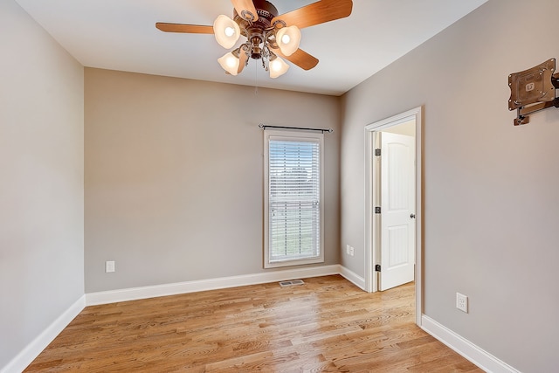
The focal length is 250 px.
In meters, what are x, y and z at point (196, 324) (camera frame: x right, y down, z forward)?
(-0.79, 1.30, 2.35)

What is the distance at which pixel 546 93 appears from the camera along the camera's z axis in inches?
56.2

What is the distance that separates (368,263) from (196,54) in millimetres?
3012

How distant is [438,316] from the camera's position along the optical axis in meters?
2.14

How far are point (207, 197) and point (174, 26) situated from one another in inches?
77.2

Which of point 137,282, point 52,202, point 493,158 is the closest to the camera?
point 493,158

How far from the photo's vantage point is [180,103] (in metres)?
2.99

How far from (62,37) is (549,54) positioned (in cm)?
358

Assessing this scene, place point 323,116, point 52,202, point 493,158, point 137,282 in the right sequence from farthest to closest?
point 323,116
point 137,282
point 52,202
point 493,158

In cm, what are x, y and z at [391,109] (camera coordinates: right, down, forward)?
(120, -82, 265)

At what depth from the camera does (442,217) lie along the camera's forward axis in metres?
2.10

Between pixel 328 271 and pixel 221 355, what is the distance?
2.06 m

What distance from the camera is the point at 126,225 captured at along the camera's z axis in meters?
2.82

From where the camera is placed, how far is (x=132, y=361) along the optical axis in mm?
1860

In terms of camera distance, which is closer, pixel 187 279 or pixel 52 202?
pixel 52 202

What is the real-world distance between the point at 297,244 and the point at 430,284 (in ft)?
5.41

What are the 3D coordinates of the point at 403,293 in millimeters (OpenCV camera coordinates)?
(1509, 1301, 3033)

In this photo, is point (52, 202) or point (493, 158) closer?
point (493, 158)

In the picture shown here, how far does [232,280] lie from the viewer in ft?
10.4

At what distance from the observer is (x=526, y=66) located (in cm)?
154

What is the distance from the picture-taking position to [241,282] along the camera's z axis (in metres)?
3.22

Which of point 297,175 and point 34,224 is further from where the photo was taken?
point 297,175

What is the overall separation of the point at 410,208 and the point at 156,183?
128 inches
